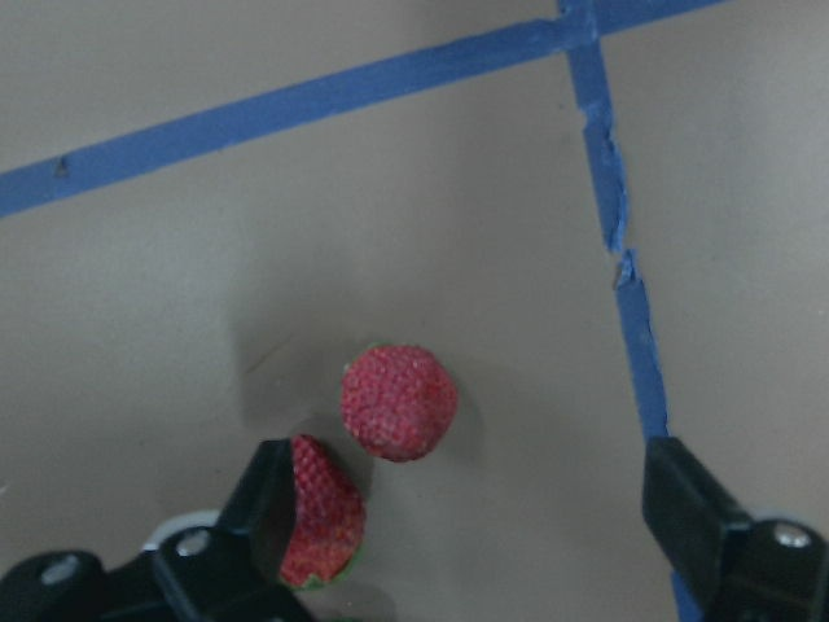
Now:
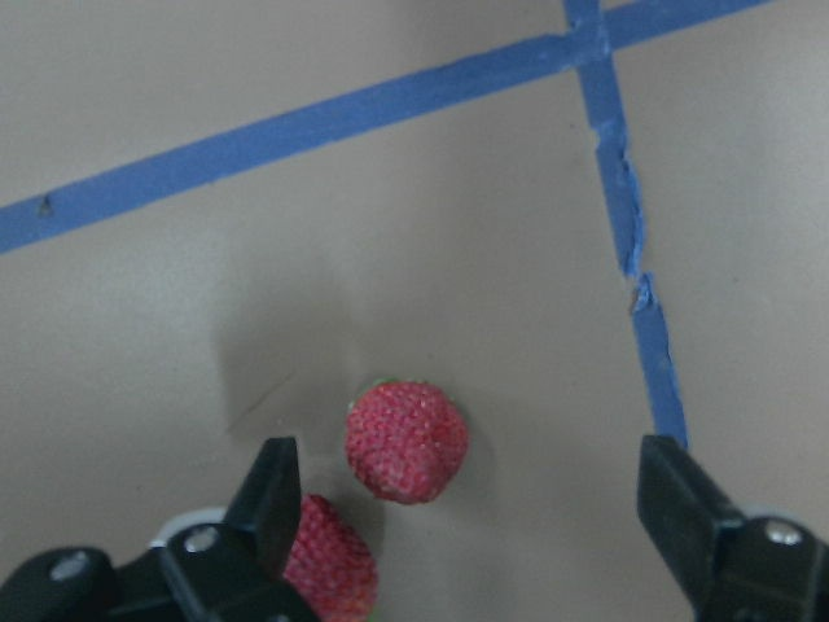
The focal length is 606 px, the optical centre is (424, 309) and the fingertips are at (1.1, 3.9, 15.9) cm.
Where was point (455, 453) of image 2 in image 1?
[445, 412]
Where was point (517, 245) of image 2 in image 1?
[508, 218]
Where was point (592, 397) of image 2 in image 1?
[576, 367]
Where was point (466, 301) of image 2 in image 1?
[459, 271]
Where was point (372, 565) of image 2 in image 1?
[361, 499]
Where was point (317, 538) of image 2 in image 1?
[309, 471]
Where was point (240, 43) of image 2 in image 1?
[250, 19]
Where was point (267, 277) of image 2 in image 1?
[271, 242]
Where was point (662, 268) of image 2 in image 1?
[644, 245]
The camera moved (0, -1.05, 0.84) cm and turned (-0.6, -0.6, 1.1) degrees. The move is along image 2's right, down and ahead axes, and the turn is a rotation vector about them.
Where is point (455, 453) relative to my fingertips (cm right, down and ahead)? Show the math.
Same point in image 1: (445, 412)
Lens distortion: small
With the camera's turn undone = (445, 412) rotated by (0.6, 0.6, -1.1) degrees = (453, 405)
Shift in y = 405 - 453 = -48 px
Pixels from centre = 405 - 309 = 96 px
Depth = (focal length * move down - pixels from centre * move ahead) / shift = (606 * (-1.05) - 96 * 0.84) / (-48) = (-636.3 - 80.64) / (-48) = -716.94 / (-48) = 14.9 cm
Right of the camera = (x - centre x) * depth / focal length = (455 - 424) * 14.9 / 606 = 0.8 cm
Down from the camera = (y - centre y) * depth / focal length = (453 - 309) * 14.9 / 606 = 3.5 cm
From the fingertips = (right, down, depth) - fingertips = (0.8, 3.5, 14.9) - (1.1, 3.9, 15.9) = (-0.3, -0.4, -1.0) cm
Would closing now pinch that exact spot? yes
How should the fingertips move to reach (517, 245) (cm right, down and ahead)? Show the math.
Same point in image 1: (508, 218)
Lens distortion: small
With the camera's turn undone = (508, 218) rotated by (0.6, 0.6, -1.1) degrees = (513, 210)
Shift in y = 210 - 245 = -35 px
Pixels from centre = 210 - 309 = -99 px
Depth = (focal length * move down - pixels from centre * move ahead) / shift = (606 * (-1.05) - (-99) * 0.84) / (-35) = (-636.3 - (-83.16)) / (-35) = -553.14 / (-35) = 15.8 cm
Right of the camera = (x - centre x) * depth / focal length = (517 - 424) * 15.8 / 606 = 2.4 cm
Down from the camera = (y - centre y) * depth / focal length = (245 - 309) * 15.8 / 606 = -1.7 cm
From the fingertips = (right, down, depth) - fingertips = (2.4, -1.7, 15.8) - (1.1, 3.9, 15.9) = (1.3, -5.6, -0.1) cm
Would closing now pinch that exact spot? no
